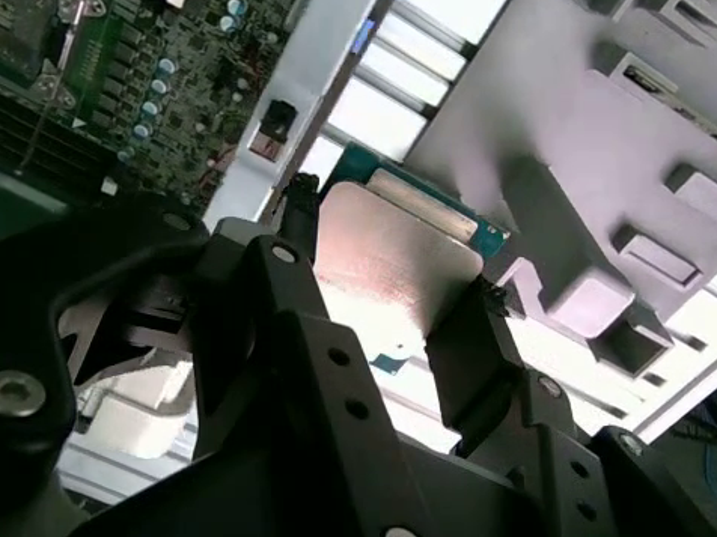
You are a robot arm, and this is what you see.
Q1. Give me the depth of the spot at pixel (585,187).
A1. The camera sees the spot at pixel (585,187) at a depth of 37.4 cm.

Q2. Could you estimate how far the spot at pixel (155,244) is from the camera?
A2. Seen from the camera, the spot at pixel (155,244) lies at a depth of 9.7 cm.

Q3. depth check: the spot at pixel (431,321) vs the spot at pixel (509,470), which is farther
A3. Of the spot at pixel (431,321) and the spot at pixel (509,470), the one farther from the camera is the spot at pixel (431,321).

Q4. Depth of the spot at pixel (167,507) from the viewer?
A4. From the lens, the spot at pixel (167,507) is about 6.1 cm away.

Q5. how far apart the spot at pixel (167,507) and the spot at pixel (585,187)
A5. Measured point to point, the spot at pixel (167,507) and the spot at pixel (585,187) are 35.9 cm apart.

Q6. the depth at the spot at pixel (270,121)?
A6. From the lens, the spot at pixel (270,121) is about 19.2 cm away.

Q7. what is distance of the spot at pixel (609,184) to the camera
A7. The spot at pixel (609,184) has a depth from the camera of 37.3 cm.

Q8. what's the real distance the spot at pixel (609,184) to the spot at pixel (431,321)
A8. The real-world distance between the spot at pixel (609,184) and the spot at pixel (431,321) is approximately 26.4 cm.

